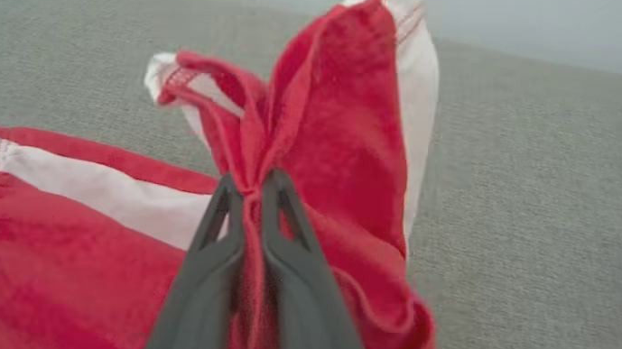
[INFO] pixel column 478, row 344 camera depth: 199 millimetres
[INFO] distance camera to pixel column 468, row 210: 238 millimetres
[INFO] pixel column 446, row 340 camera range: 197 millimetres
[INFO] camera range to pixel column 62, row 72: 250 millimetres
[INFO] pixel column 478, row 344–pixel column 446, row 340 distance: 14 millimetres
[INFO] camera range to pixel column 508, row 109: 295 millimetres
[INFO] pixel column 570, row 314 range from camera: 214 millimetres
